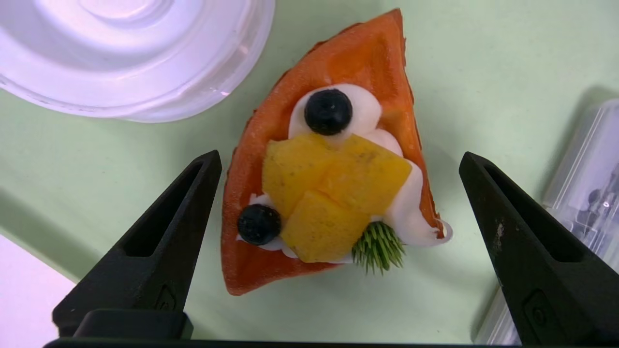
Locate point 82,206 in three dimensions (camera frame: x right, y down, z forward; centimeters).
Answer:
(-10.2, 1.4, 13.8)

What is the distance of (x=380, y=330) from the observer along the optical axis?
0.490 ft

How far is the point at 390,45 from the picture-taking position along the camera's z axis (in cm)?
9.8

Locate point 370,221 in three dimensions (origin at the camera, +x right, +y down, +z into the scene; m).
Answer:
(0.017, 0.013, 0.091)

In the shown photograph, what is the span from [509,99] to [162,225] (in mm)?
144

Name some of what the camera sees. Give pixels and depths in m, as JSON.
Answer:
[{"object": "orange cake slice", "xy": [333, 159], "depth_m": 0.083}]

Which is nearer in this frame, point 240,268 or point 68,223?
point 240,268

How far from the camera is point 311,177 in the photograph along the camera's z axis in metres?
0.082

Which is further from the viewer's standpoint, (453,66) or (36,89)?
(453,66)

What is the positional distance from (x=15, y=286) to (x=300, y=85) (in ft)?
0.529

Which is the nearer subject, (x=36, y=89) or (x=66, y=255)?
(x=36, y=89)

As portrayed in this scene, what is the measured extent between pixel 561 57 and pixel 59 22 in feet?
0.638

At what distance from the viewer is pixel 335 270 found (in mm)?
144

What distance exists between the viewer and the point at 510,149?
13.8cm

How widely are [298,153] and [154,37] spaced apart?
0.070 m

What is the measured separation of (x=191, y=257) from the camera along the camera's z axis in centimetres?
9.2

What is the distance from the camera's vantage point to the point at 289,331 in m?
0.148

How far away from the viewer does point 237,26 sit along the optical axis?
0.095m
